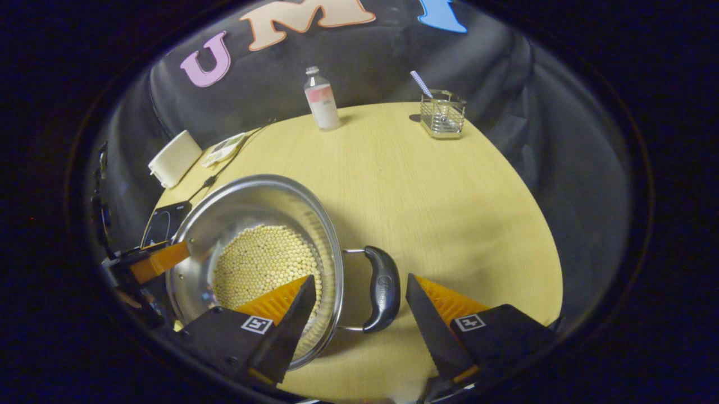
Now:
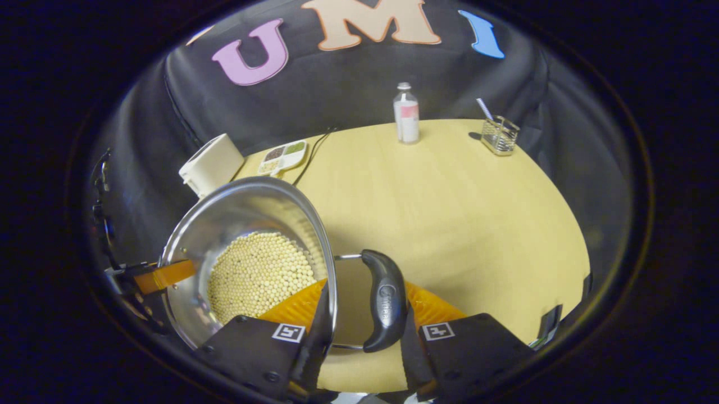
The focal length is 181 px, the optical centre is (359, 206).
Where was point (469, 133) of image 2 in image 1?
[410, 116]
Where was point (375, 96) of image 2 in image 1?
hidden
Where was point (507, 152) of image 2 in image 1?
[452, 135]
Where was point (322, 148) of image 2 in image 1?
[254, 140]
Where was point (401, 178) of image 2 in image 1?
[292, 167]
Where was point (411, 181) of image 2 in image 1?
[299, 170]
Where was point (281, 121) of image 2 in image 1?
[231, 116]
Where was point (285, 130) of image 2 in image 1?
[235, 124]
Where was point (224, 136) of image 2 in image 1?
[185, 132]
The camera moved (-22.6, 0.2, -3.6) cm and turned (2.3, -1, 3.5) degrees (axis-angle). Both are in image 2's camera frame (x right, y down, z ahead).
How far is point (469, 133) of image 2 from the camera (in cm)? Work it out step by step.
Match in image 1: (410, 116)
Lens distortion: too large to triangulate
Depth by eye ≈ 46.4 cm
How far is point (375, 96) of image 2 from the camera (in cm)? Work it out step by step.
Match in image 1: hidden, so can't triangulate
Depth by eye ≈ 48.8 cm
